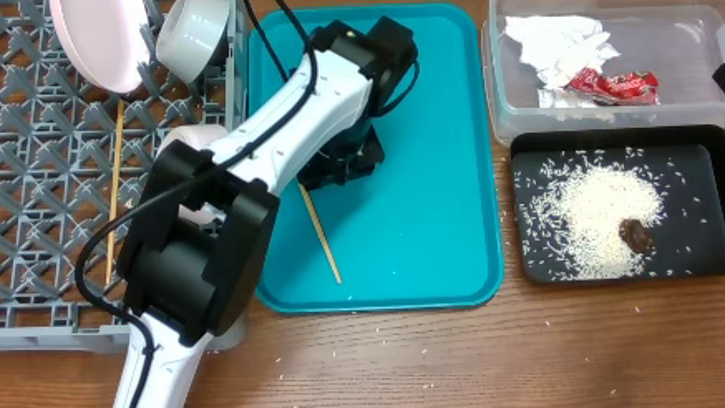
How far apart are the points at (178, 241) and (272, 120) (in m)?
0.115
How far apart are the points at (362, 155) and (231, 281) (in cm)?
34.1
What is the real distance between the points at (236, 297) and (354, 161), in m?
0.317
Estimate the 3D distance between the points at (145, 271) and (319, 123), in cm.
17.3
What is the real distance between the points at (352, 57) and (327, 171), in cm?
19.3
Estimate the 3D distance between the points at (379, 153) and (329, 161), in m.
0.063
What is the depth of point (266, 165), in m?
0.543
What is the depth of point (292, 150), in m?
0.565
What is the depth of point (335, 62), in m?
0.645
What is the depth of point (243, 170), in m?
0.534
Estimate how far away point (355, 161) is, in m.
0.828
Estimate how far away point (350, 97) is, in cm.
62.8
